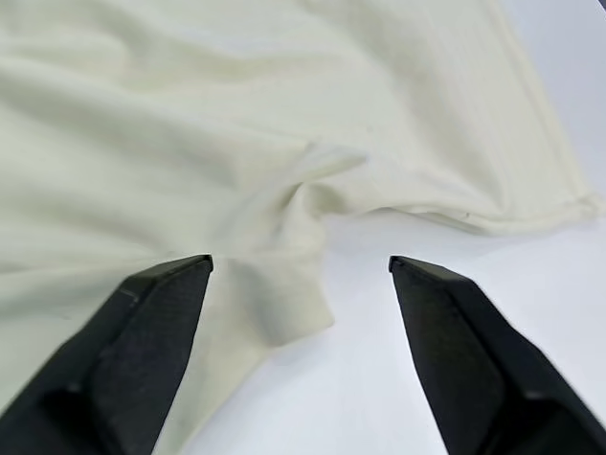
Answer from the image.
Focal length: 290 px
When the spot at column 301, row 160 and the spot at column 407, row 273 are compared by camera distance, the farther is the spot at column 301, row 160.
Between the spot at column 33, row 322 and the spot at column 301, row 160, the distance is 0.13 meters.
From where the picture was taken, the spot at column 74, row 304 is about 0.11 meters away.
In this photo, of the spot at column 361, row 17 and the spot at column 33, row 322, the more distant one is the spot at column 361, row 17.
